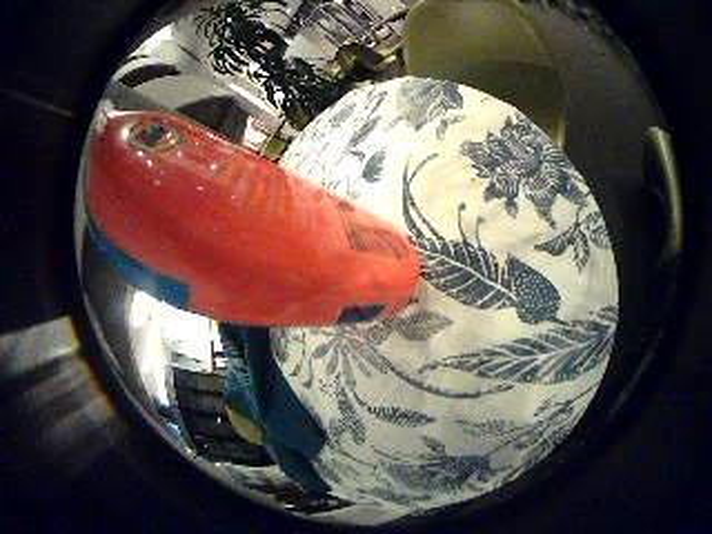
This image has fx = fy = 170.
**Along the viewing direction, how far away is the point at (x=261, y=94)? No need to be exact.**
Approximately 99 inches.

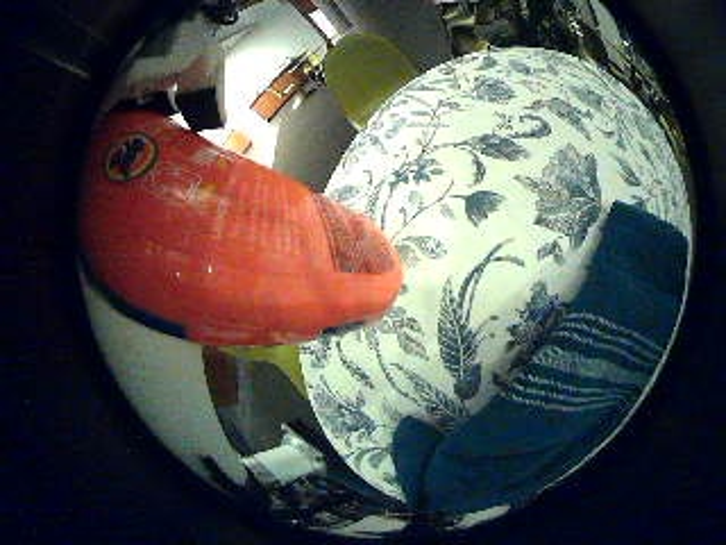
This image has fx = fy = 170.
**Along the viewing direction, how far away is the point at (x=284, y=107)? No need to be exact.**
Approximately 121 inches.

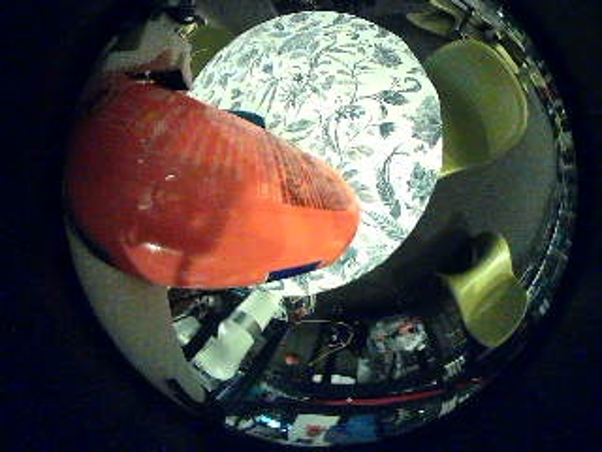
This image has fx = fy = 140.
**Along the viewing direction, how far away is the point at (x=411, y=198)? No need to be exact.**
Approximately 10 inches.

